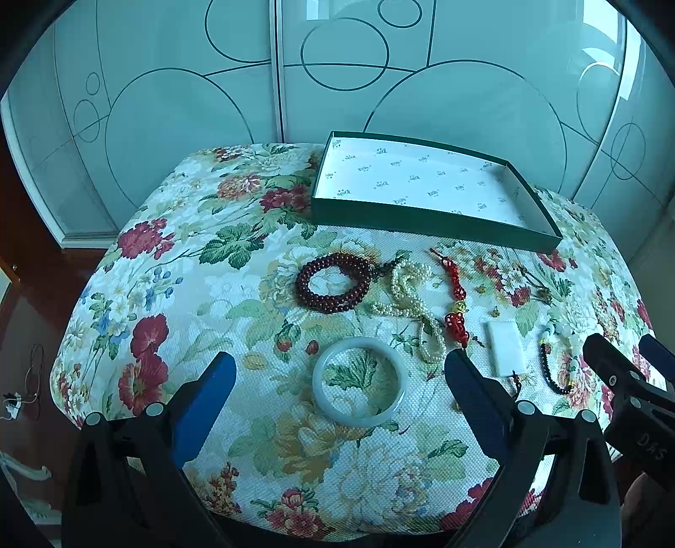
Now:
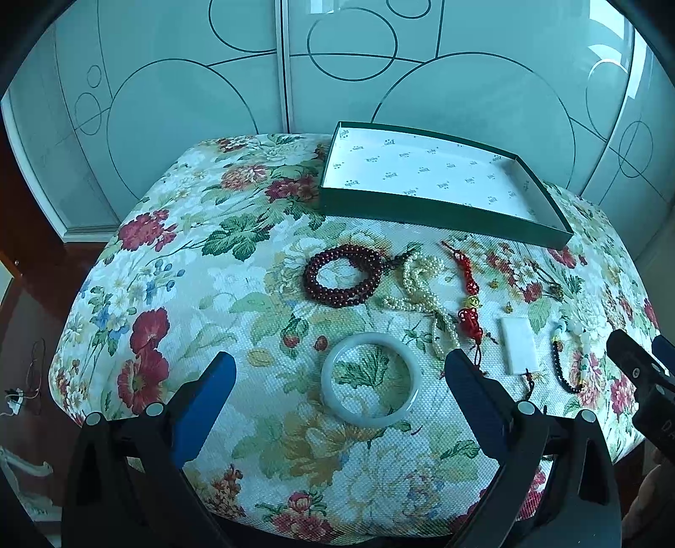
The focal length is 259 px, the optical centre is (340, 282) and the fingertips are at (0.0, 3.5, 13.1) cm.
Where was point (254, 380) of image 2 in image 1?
[249, 383]
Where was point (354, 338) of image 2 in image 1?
[344, 342]
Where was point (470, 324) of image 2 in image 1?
[456, 328]
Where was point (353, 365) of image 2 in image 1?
[342, 368]
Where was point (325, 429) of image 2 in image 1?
[316, 429]
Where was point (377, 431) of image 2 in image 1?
[366, 430]
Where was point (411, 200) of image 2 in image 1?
[400, 209]
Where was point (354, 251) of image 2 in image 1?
[344, 260]
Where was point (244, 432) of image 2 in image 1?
[240, 432]
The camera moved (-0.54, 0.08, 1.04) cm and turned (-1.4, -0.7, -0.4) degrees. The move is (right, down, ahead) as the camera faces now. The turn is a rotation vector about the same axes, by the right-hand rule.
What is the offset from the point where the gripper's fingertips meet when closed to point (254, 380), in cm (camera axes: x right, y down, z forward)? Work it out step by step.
Same point in image 1: (249, 383)
Lens distortion: too large to triangulate
Depth by eye ≈ 17.0 cm
Right of the camera ≈ -6.2 cm
Down from the camera ≈ 7.1 cm
From the fingertips = (right, down, depth) - fingertips = (-6.2, 7.1, 17.0) - (0.0, 3.5, 13.1) = (-6.2, 3.6, 3.9) cm
Would closing now pinch that exact spot? no
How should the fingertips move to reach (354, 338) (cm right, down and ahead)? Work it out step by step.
Same point in image 1: (344, 342)
Lens distortion: small
With the camera's turn undone = (344, 342) rotated by (1.4, 0.7, 0.4) degrees = (347, 335)
Shift in x = 347 - 354 = -7 px, too small to triangulate
Depth by eye ≈ 18.4 cm
Right of the camera = (x - centre x) × depth / focal length = (354 - 340) × 18.4 / 259 = 1.0 cm
Down from the camera = (y - centre y) × depth / focal length = (338 - 282) × 18.4 / 259 = 4.0 cm
From the fingertips = (right, down, depth) - fingertips = (1.0, 4.0, 18.4) - (0.0, 3.5, 13.1) = (1.0, 0.5, 5.3) cm
Would closing now pinch that exact spot? no
